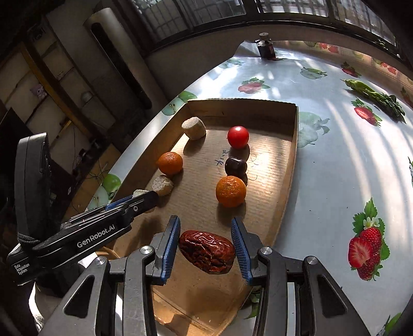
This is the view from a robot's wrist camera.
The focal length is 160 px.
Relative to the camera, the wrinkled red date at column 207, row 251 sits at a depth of 0.096 m.
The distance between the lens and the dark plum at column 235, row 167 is 0.176 m.
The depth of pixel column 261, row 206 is 0.161 m.
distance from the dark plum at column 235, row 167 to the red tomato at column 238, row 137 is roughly 0.045 m
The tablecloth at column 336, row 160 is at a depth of 0.152 m.
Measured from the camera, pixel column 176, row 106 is 0.321 m away.
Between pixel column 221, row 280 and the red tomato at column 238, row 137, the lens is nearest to pixel column 221, row 280.
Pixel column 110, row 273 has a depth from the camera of 0.061 m.
